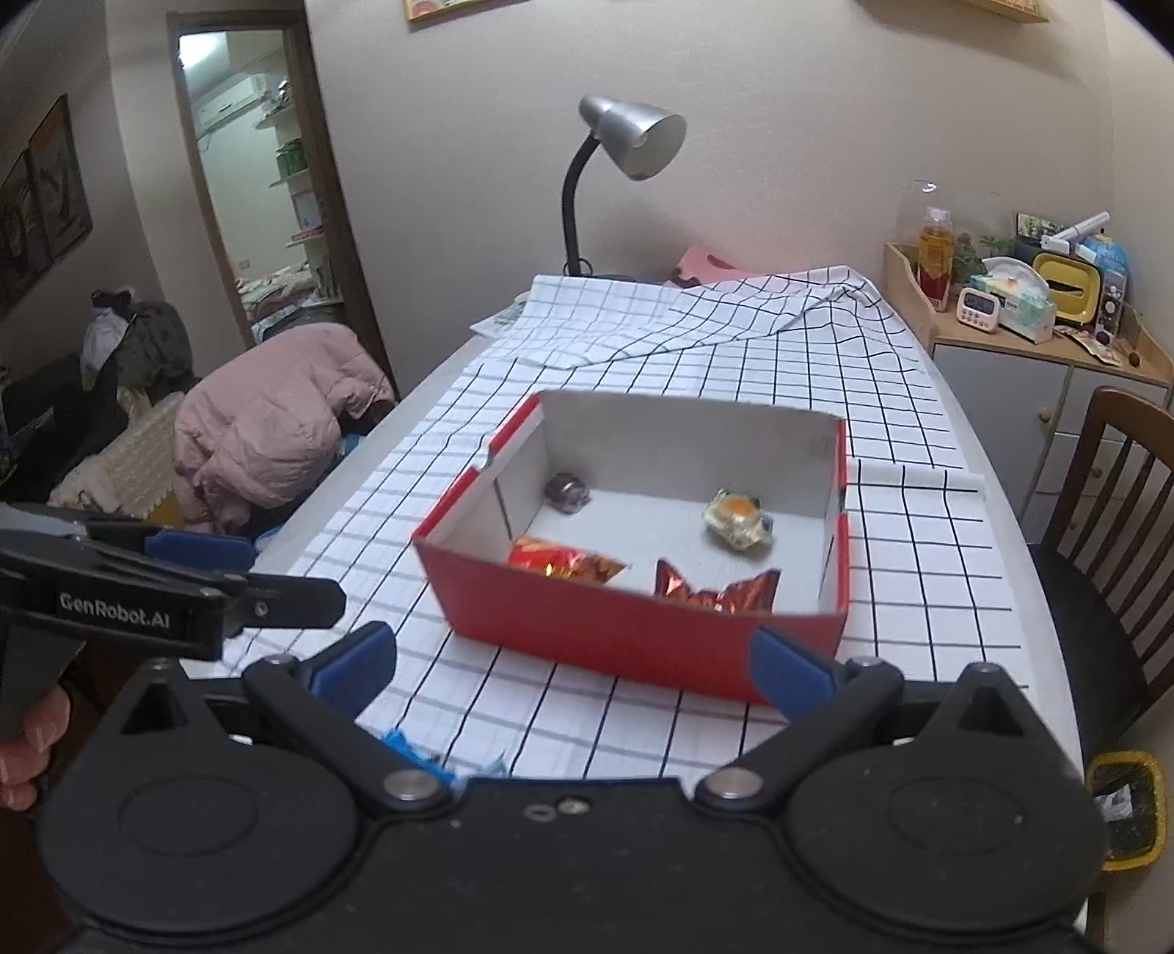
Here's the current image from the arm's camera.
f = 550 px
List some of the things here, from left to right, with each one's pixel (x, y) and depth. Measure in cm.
1. pink jacket: [263, 427], 100.1 cm
2. red wrapped candy: [534, 554], 39.7 cm
3. dark wrapped candy: [566, 492], 51.4 cm
4. red cardboard box: [630, 479], 52.2 cm
5. silver desk lamp: [641, 139], 69.5 cm
6. red wrapped candy: [757, 594], 34.8 cm
7. orange bottle: [936, 239], 70.6 cm
8. white digital timer: [976, 308], 69.4 cm

